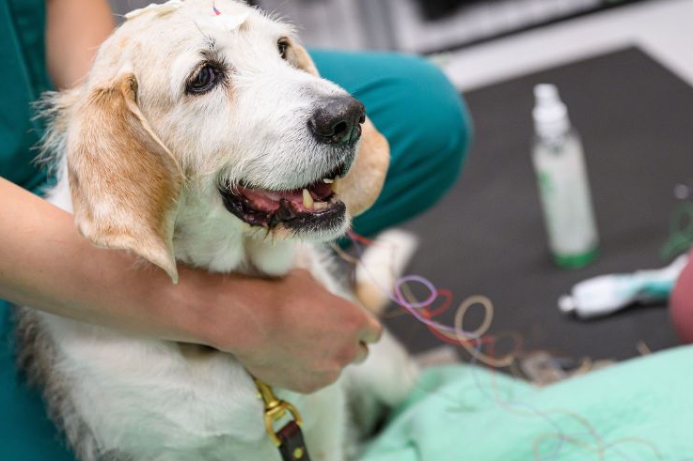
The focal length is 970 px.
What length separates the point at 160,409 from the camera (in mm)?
991

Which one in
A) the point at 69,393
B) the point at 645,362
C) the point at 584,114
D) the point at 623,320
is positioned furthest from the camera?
the point at 584,114

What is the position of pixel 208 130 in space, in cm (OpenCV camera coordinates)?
(-13, -9, 91)

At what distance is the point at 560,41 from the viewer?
2.90 metres

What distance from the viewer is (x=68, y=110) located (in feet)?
3.24

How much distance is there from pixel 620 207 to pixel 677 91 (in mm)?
592

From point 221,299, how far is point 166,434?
152 mm

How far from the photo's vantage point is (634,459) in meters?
1.16

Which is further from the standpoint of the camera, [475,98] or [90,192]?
[475,98]

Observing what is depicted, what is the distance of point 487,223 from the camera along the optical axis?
200 cm

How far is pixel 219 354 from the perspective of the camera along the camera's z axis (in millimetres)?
1024

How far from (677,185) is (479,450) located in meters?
0.91

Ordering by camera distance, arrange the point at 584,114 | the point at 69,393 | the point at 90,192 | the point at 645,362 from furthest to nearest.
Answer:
the point at 584,114, the point at 645,362, the point at 69,393, the point at 90,192

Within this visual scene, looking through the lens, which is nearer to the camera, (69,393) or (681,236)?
(69,393)

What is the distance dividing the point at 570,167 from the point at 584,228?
12 centimetres

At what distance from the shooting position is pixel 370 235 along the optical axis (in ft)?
4.66

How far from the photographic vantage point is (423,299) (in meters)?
1.74

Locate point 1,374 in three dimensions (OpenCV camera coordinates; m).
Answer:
(-0.37, 0.15, 1.07)

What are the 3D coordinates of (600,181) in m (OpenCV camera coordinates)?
(0.53, -0.10, 2.01)

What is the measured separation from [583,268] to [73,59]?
3.09 feet

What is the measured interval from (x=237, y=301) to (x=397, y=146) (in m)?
0.45

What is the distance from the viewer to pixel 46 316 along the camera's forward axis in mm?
1048

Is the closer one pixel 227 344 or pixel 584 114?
pixel 227 344
